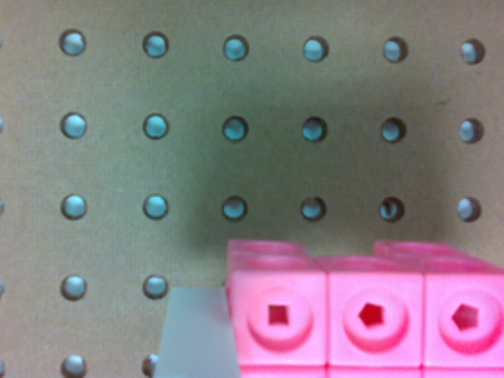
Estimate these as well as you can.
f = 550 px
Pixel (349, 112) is 0mm above the work surface.
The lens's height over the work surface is 175mm.
